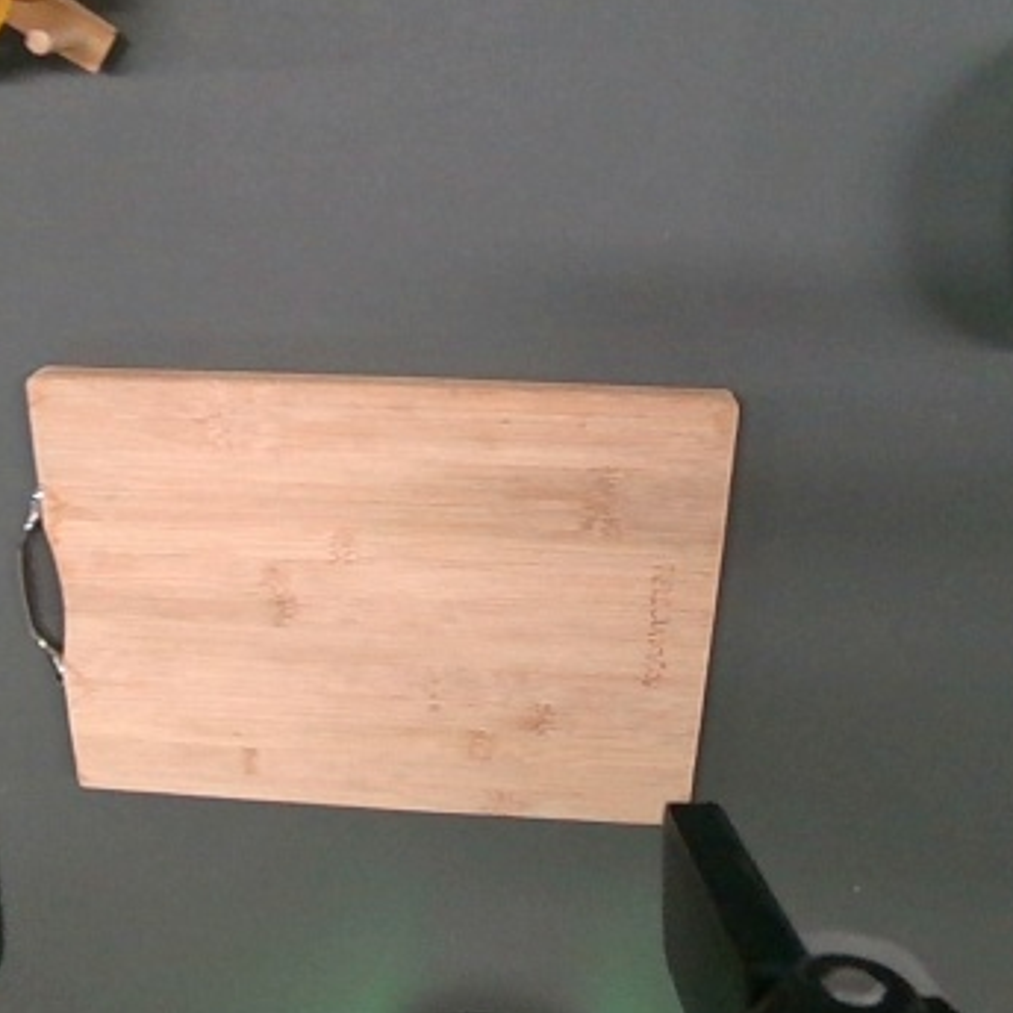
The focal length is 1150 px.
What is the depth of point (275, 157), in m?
0.501
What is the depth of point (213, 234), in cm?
51.6
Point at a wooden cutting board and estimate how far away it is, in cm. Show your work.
Location: (354, 590)
Edge pixels: (61, 584), (715, 608)
Apparent span = √((715 - 61)² + (608 - 584)²) = 654 px
True span ≈ 32.3 cm
Distance = focal length · true span / apparent span = 1150 · 32.3 / 654 = 56.8 cm
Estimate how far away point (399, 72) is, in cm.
48.3
